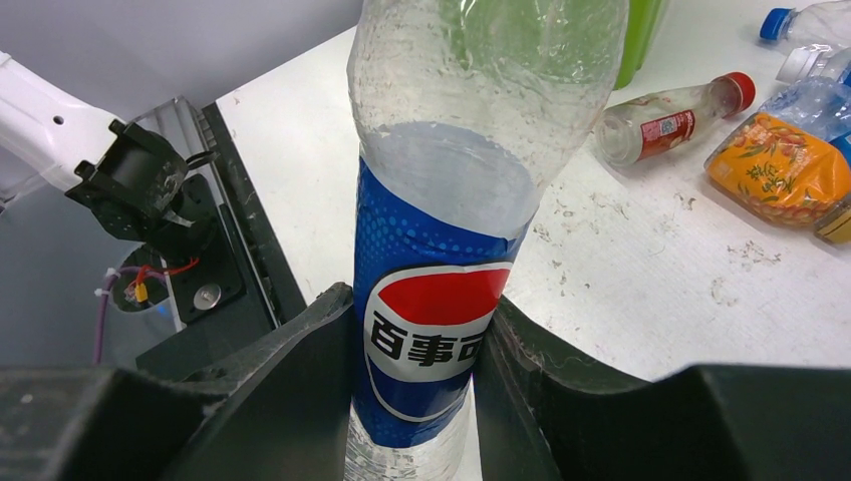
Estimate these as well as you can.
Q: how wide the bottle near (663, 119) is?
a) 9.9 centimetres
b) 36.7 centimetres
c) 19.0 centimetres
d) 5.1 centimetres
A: d) 5.1 centimetres
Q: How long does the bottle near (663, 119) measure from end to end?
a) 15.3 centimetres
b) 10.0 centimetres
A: a) 15.3 centimetres
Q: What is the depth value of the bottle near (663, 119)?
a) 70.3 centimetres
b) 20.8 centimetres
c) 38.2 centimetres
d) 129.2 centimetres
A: c) 38.2 centimetres
